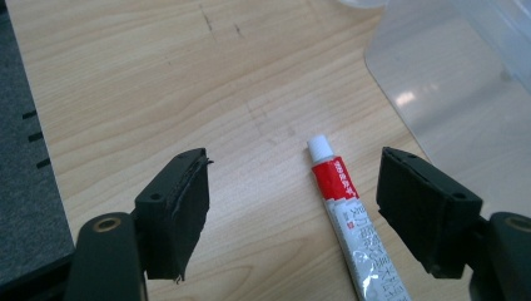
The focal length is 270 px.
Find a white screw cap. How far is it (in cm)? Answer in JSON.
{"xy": [321, 152], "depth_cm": 18.5}
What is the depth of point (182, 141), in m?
0.199
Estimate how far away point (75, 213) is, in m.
0.183
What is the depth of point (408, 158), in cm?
9.0
